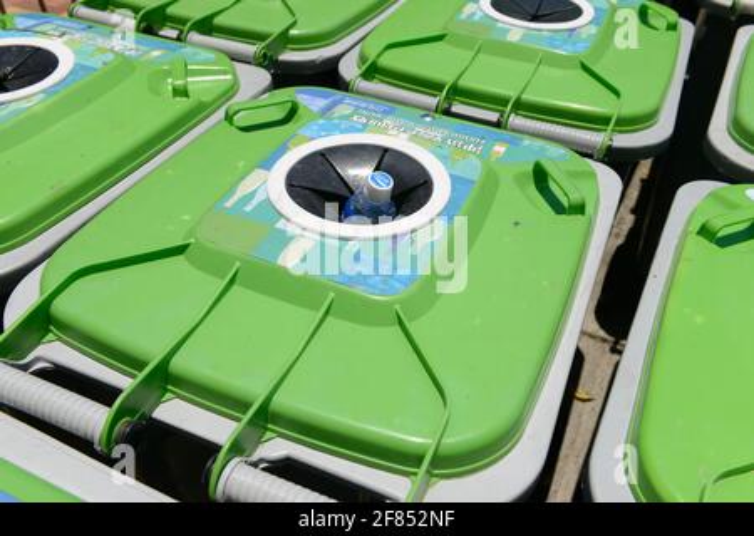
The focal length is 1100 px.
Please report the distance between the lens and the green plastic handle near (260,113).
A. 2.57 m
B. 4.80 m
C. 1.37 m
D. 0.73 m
C.
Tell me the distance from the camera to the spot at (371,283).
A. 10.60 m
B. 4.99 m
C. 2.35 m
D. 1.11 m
D.
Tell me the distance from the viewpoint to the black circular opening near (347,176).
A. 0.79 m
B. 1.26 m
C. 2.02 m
B.
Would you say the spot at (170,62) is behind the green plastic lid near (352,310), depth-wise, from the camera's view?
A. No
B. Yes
B.
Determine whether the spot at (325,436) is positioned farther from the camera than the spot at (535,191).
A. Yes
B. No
B.
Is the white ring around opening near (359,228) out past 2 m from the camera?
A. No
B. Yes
A.
